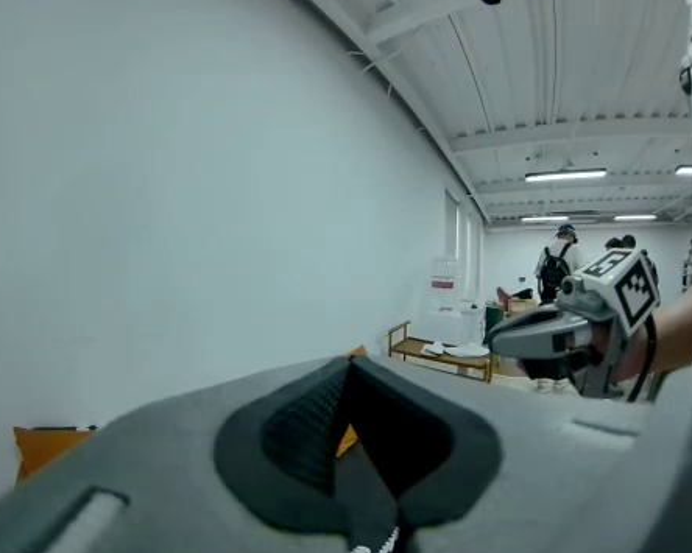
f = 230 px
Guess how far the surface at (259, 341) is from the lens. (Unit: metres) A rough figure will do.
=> 1.0
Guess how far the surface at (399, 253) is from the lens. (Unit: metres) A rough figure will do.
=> 1.9
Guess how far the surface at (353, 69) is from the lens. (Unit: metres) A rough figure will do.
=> 1.3
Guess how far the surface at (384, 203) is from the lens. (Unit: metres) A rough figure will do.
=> 1.7
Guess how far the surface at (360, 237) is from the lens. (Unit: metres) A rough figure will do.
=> 1.5
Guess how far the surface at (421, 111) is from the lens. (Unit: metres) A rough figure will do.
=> 1.8
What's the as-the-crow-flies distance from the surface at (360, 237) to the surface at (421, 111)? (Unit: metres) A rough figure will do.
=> 1.4
